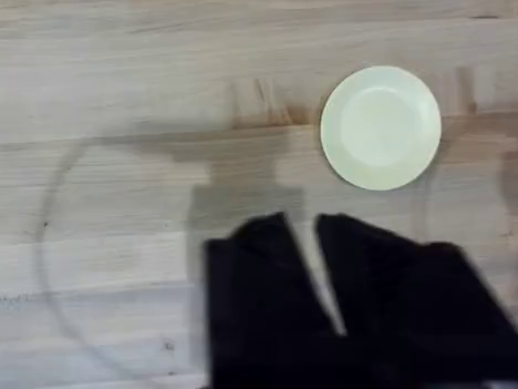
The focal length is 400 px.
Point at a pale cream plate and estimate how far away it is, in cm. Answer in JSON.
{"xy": [381, 118], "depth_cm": 38.2}
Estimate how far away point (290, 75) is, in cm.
37.7
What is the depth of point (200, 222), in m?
0.38
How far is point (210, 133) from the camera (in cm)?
37.7
